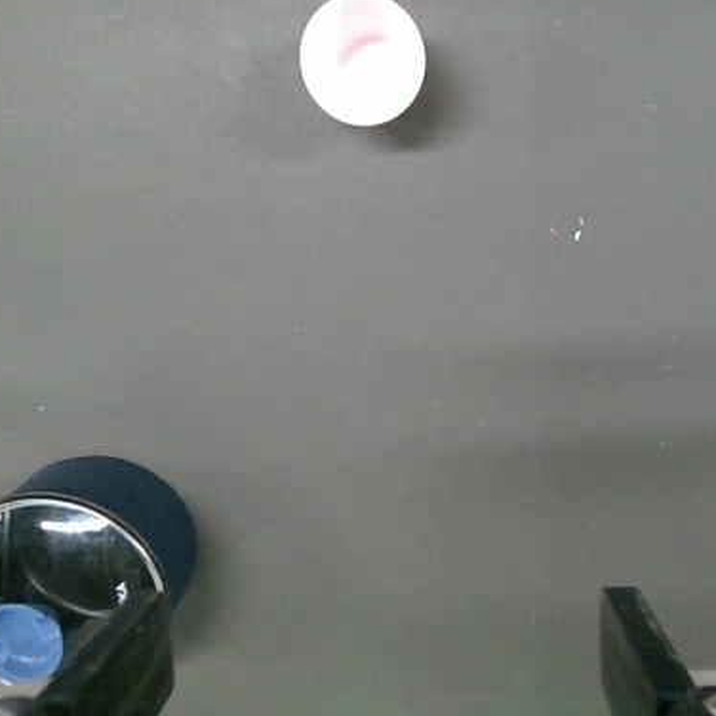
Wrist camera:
how far up or down should you move the gripper, in its own frame, to line up on the small pale-pink plastic cup?
1) down by 24 cm
2) up by 24 cm
2

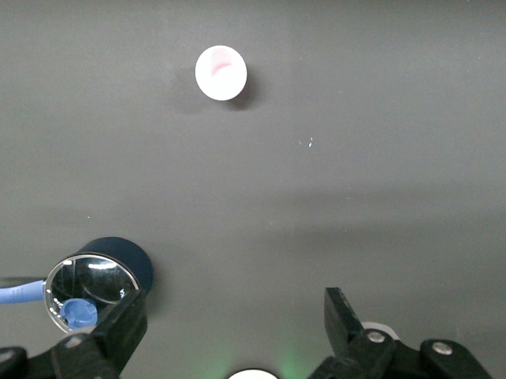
how far up or down should you move the gripper, in its own frame, to line up on the cup?
1) up by 23 cm
2) down by 23 cm
1

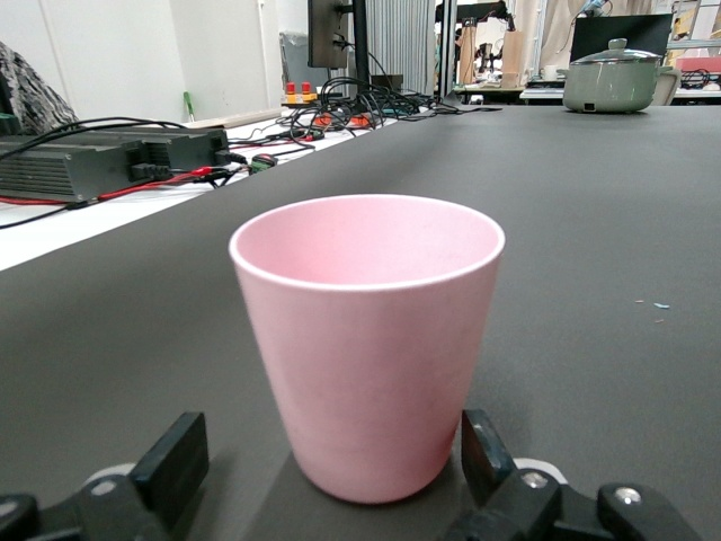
how far up or down should you move the gripper, in its own frame, to line up on the cup?
1) up by 5 cm
2) down by 5 cm
1

